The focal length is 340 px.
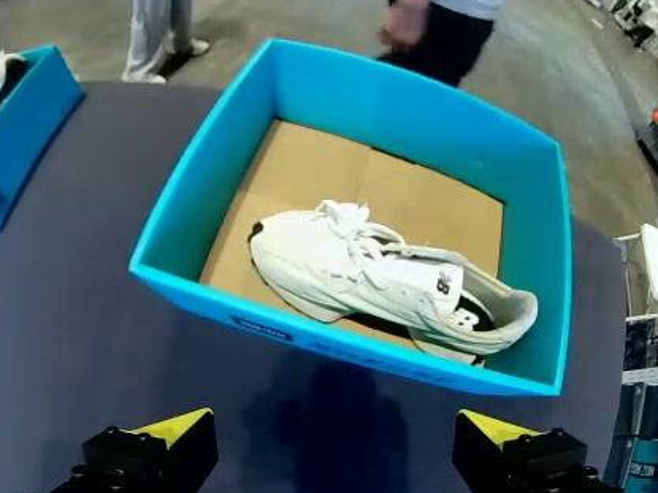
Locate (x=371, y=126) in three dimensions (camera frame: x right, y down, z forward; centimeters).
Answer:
(5.5, -15.9, 41.7)

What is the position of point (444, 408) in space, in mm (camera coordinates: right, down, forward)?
(134, 183, 335)

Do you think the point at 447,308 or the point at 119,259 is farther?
the point at 119,259

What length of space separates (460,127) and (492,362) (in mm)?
285

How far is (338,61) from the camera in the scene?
0.34 metres

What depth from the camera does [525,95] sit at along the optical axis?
1.82 m

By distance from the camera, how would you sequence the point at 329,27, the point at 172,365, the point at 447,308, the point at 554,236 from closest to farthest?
the point at 447,308, the point at 554,236, the point at 172,365, the point at 329,27

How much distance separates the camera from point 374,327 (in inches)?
14.16

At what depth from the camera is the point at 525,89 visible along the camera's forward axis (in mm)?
1856

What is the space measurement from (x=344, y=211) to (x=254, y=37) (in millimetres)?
1951

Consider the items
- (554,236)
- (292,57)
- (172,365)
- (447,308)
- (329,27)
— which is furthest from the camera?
(329,27)

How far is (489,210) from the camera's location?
436mm

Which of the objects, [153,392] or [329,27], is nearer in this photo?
[153,392]

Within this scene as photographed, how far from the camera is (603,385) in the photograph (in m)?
0.36

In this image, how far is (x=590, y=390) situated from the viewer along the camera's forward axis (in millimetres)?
356

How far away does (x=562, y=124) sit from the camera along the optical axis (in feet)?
5.85

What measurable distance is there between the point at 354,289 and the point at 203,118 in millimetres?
356

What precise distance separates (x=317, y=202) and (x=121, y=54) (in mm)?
2229

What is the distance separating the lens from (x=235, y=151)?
35.8cm

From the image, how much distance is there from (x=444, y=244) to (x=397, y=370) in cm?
18.3

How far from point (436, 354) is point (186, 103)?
50.5 cm

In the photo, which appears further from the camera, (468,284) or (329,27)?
(329,27)

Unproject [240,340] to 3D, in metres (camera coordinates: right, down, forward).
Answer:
(-0.097, 0.099, 0.343)
